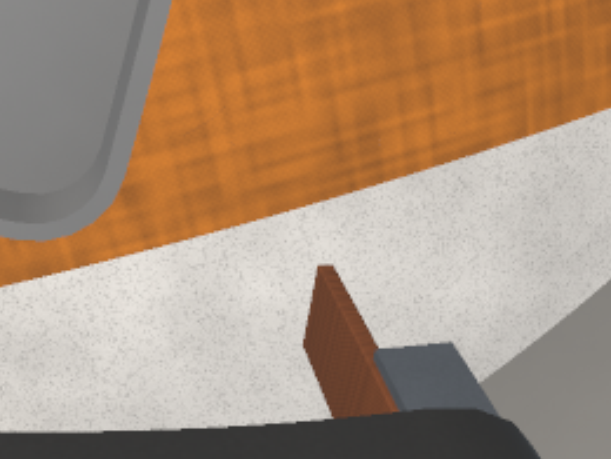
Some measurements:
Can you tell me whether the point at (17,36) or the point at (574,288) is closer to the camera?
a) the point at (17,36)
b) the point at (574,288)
a) the point at (17,36)
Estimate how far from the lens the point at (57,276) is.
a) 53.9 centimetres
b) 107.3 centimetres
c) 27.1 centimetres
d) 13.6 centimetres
c) 27.1 centimetres
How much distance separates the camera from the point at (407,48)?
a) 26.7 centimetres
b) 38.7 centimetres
a) 26.7 centimetres
